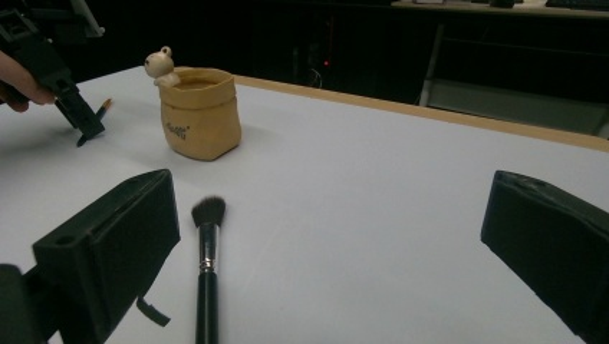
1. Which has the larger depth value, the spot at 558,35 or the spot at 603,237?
The spot at 558,35
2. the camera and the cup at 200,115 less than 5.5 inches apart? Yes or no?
No
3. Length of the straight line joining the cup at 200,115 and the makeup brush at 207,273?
6.4 inches
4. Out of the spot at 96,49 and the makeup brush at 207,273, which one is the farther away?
The spot at 96,49
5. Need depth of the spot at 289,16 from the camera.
58.2 inches
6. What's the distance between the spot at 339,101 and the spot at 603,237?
18.5 inches
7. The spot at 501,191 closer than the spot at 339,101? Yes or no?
Yes
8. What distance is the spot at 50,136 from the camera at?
14.8 inches
